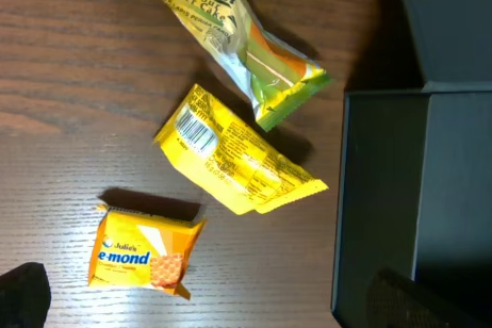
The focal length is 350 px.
From fingertips to the yellow snack packet at pixel column 215, row 149, what's the distance in mm? Reply in plain English. Distance is 126 millimetres.
how far left-right is the green packet at pixel column 277, row 75 relative to the hand
In mm, please. Reply in plain English. 44 millimetres to the right, roughly.
What forward distance along the gripper's axis separates the fingertips from the green packet at pixel column 277, row 75 in mm? Reply in plain English. 139 millimetres more.
